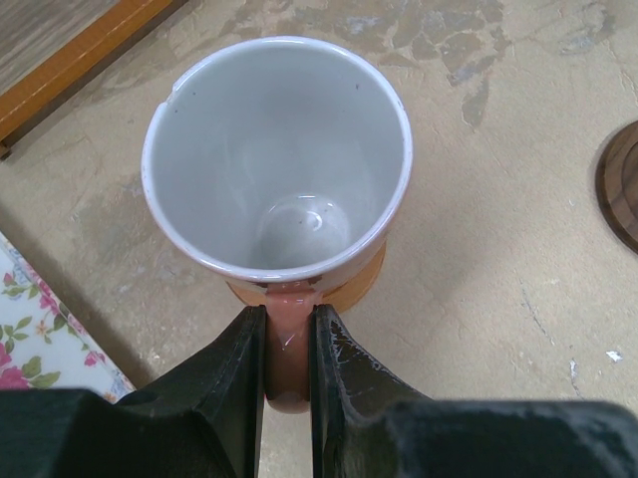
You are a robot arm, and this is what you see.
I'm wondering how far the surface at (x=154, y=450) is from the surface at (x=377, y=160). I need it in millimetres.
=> 119 mm.
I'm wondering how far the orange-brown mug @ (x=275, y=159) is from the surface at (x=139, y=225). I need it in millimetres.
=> 105 mm.
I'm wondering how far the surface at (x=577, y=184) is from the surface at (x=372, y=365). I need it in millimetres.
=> 204 mm.
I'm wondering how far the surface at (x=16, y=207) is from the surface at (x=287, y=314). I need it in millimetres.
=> 205 mm.
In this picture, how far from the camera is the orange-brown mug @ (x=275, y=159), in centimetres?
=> 18.0 cm.
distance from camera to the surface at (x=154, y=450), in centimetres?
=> 4.5 cm.
